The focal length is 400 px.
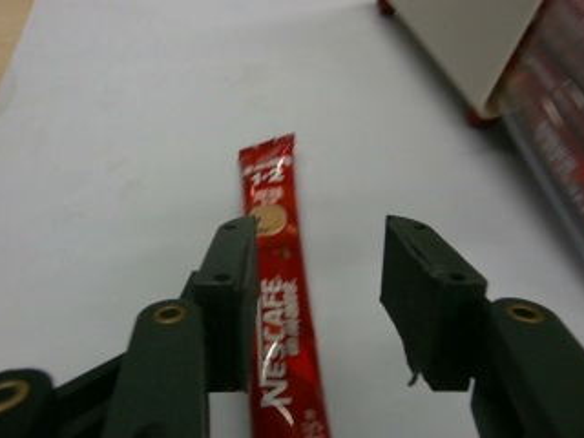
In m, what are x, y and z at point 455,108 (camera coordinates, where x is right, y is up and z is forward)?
(0.089, 0.060, 0.215)

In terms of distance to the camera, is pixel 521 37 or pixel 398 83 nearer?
pixel 521 37

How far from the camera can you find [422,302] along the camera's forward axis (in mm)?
77

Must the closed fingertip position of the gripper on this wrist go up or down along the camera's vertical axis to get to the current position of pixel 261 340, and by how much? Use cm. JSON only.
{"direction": "down", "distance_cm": 3.0}

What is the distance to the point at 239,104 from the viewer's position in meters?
0.206

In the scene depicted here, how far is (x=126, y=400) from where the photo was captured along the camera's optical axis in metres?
0.049

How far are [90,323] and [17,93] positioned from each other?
0.474 ft

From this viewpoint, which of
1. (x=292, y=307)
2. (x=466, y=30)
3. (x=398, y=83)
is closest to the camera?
(x=292, y=307)

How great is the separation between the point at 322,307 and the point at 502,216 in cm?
9.1

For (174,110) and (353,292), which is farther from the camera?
(174,110)

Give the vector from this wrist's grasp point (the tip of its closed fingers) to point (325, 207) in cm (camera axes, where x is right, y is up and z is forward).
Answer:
(0.5, 1.3, 5.4)

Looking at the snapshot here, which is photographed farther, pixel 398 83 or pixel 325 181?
pixel 398 83

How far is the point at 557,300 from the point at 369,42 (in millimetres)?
183

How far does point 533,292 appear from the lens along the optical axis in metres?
0.147

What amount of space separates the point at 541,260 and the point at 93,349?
0.550 ft

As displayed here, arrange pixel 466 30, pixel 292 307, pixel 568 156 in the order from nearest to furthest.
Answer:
pixel 292 307 → pixel 568 156 → pixel 466 30

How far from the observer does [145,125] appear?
0.633 feet

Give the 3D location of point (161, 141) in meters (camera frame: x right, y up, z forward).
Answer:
(-0.062, 0.037, 0.187)

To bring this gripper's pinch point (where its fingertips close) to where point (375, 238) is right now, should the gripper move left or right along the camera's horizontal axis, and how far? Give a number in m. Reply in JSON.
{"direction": "right", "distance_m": 0.024}

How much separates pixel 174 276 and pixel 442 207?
0.114m

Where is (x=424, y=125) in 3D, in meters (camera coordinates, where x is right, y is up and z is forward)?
(0.068, 0.048, 0.204)

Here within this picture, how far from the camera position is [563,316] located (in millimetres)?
142

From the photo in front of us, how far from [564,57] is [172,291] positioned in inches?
6.47

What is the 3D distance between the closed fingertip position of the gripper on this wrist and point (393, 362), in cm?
4.8

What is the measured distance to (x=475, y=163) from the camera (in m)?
0.189

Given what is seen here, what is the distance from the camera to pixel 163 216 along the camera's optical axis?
160 millimetres

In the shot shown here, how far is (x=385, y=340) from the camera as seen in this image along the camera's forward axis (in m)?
0.133
